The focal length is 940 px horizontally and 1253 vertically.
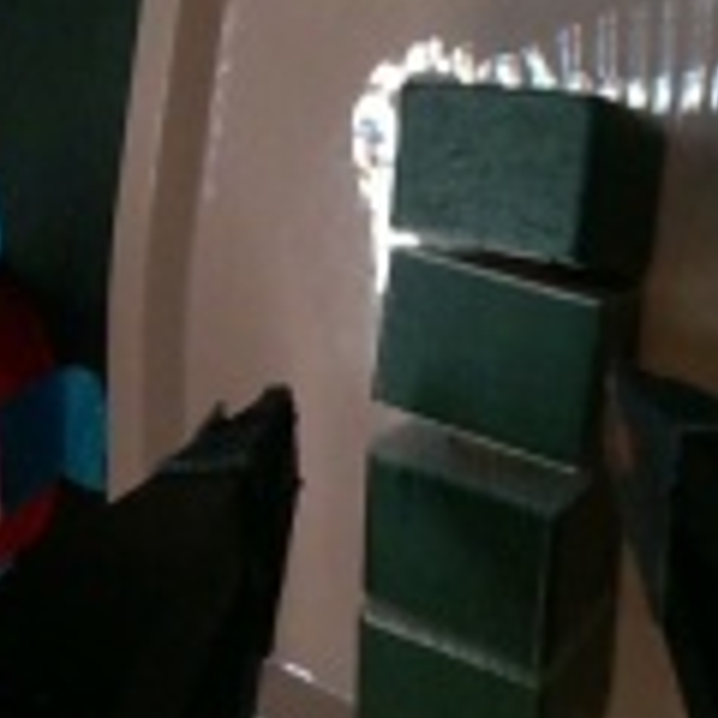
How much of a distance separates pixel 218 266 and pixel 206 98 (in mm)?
32

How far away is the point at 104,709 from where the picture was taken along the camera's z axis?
0.245 ft

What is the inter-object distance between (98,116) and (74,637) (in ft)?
0.648

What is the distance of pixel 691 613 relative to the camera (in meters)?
0.119

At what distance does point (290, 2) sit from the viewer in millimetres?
224

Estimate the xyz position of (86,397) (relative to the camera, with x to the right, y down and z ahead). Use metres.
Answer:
(-0.077, 0.008, 0.269)

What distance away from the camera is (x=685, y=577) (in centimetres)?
12.1

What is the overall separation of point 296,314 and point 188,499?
122 millimetres

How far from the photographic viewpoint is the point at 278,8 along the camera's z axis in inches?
8.89

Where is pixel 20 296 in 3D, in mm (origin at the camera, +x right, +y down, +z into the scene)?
(-99, -14, 280)

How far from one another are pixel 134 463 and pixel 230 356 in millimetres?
33

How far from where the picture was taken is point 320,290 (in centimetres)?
22.4

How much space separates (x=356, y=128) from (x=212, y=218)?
0.045 m

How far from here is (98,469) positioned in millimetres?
267

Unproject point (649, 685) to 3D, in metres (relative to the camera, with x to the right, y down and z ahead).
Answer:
(0.059, 0.049, 0.189)

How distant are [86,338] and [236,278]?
5.9cm

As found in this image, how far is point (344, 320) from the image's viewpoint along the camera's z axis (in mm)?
221

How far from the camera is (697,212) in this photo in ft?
0.584
